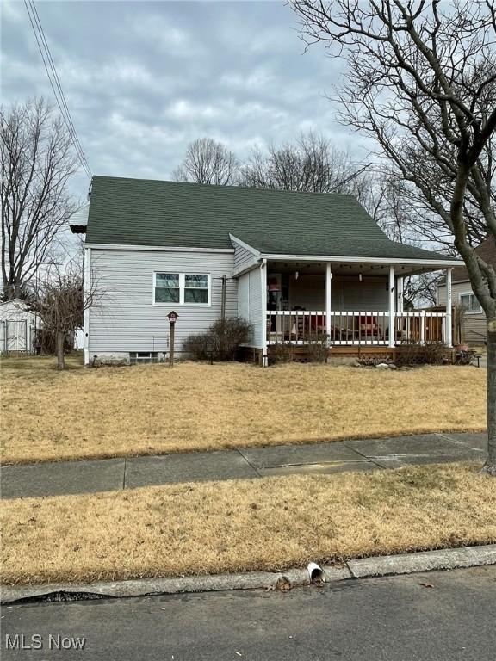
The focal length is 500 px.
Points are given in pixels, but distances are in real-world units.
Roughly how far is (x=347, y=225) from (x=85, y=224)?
9649 mm

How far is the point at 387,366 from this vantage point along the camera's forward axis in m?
13.2

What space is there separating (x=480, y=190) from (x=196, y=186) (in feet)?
48.0

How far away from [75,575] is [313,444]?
180 inches

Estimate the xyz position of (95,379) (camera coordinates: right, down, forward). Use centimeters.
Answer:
(-343, 111, 1118)

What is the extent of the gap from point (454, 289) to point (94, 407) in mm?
25913

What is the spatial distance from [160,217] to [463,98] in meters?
11.8

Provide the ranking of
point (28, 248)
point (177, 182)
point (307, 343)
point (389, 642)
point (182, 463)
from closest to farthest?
point (389, 642)
point (182, 463)
point (307, 343)
point (177, 182)
point (28, 248)

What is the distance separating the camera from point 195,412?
29.1 ft

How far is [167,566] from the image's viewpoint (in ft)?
11.8

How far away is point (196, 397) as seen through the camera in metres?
9.86

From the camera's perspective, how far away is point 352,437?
778 cm

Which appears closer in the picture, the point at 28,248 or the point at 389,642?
the point at 389,642

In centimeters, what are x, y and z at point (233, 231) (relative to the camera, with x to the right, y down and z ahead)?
(-48, -339, 1698)

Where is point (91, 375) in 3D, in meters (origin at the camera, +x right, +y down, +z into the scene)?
(-3.68, 1.06, 11.71)

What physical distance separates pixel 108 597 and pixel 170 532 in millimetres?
813

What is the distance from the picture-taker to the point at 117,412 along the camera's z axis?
879cm

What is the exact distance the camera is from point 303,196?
66.7 ft

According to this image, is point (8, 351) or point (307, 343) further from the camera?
point (8, 351)

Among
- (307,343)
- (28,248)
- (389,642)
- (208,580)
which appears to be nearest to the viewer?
(389,642)

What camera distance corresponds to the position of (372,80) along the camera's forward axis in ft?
21.4

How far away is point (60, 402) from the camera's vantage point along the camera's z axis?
9.33 meters
